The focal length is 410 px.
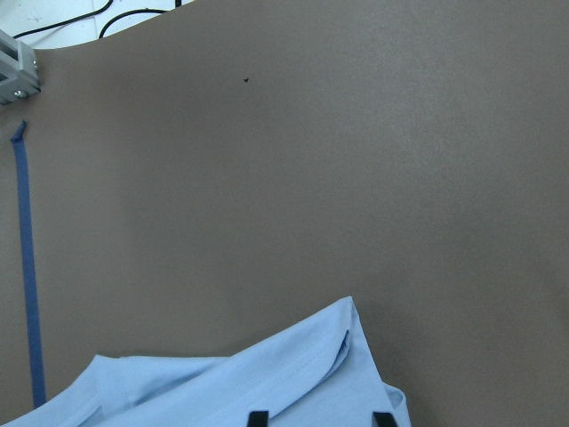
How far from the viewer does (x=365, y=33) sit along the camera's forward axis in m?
0.273

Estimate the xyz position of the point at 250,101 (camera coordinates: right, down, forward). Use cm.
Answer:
(-2.4, -7.6, 28.2)

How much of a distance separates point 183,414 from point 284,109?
20.1 centimetres

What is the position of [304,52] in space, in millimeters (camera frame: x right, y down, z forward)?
(13, -109, 280)

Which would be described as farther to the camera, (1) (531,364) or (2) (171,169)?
(2) (171,169)

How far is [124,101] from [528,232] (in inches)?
11.07

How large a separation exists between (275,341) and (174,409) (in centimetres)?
7.6

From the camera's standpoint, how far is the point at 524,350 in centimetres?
21.5

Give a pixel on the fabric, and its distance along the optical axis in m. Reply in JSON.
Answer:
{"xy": [266, 382], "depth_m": 0.239}

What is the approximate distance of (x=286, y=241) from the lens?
0.257m

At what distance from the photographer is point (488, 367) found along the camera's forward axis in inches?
8.56

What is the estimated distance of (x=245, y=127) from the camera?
0.279 meters

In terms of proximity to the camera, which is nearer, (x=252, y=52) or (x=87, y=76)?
(x=252, y=52)

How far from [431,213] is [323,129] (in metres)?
0.086

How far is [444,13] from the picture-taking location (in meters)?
0.263

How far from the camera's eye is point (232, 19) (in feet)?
0.980

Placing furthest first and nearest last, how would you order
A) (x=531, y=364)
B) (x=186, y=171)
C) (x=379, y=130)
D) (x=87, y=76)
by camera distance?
1. (x=87, y=76)
2. (x=186, y=171)
3. (x=379, y=130)
4. (x=531, y=364)

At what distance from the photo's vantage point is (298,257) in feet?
0.830
